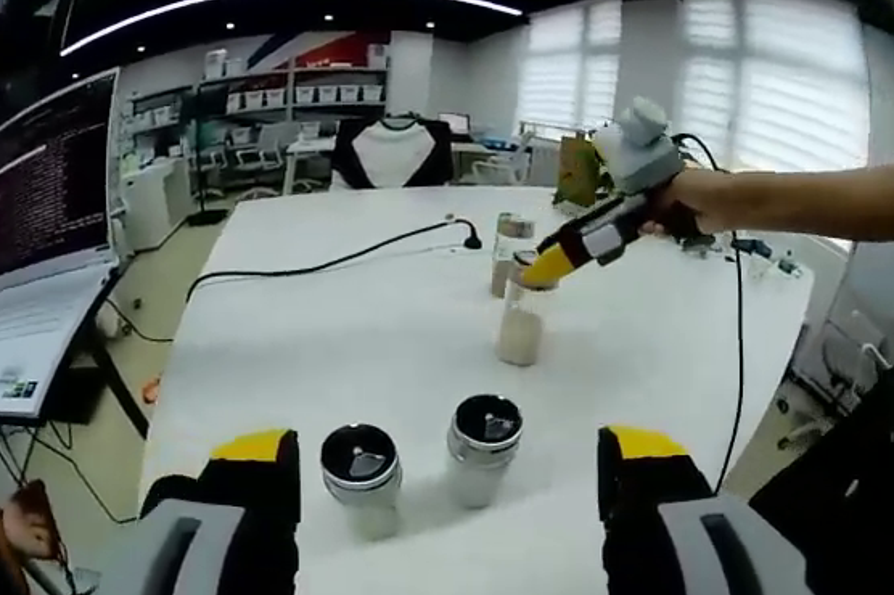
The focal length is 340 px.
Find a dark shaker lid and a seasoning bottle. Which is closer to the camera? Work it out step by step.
Dark shaker lid: at (360, 452), depth ≈ 16.1 cm
Seasoning bottle: at (521, 332), depth ≈ 34.8 cm
Depths: 16.1 < 34.8
Answer: dark shaker lid
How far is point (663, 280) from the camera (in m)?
0.631
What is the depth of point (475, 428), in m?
0.185
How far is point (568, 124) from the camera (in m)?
3.200
